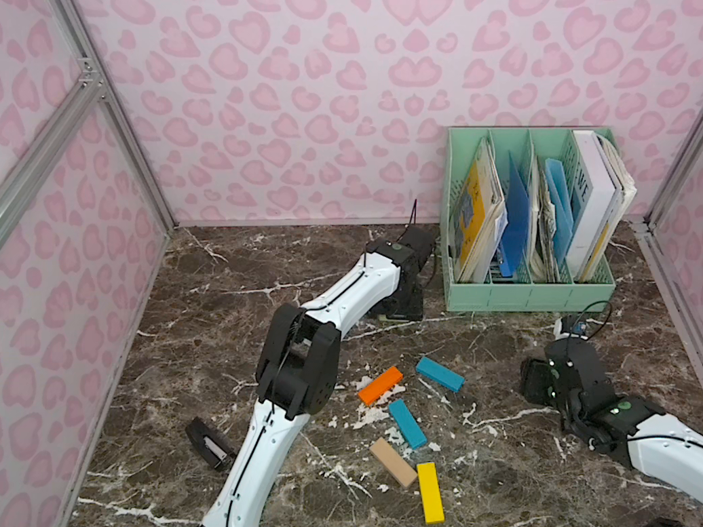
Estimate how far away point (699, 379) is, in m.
0.98
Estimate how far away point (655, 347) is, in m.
1.01
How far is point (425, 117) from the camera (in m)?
1.07
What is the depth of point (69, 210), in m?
0.91
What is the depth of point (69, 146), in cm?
94.6
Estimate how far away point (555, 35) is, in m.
0.94
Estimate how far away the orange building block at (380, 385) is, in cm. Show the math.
Actual size ≈ 9.2 cm
Endpoints: (361, 400), (399, 370)
Size in the image = √((399 - 361)² + (400 - 370)²) = 48 px
Focal length ≈ 510 px
Distance from the camera = focal length · actual size / size in the image = 510 · 9.2 / 48 = 97.8 cm
